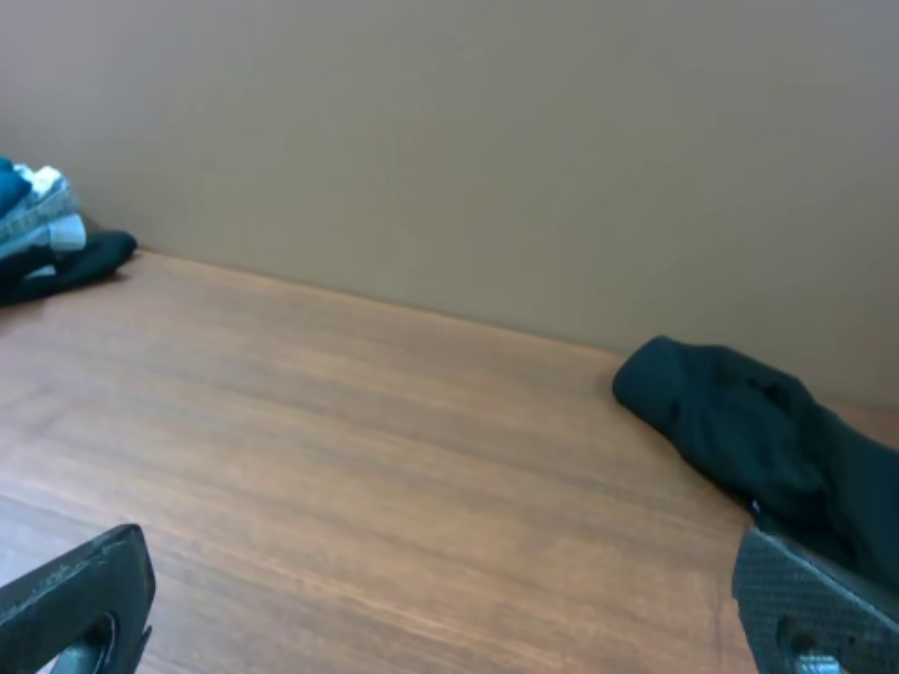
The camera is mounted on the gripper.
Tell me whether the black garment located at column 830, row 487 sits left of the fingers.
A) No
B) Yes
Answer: A
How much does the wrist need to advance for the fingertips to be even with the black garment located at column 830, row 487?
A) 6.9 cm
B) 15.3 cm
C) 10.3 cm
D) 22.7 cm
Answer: D
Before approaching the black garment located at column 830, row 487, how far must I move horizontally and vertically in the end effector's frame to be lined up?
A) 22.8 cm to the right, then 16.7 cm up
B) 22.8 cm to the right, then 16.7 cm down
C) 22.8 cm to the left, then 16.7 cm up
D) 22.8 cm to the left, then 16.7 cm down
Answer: B
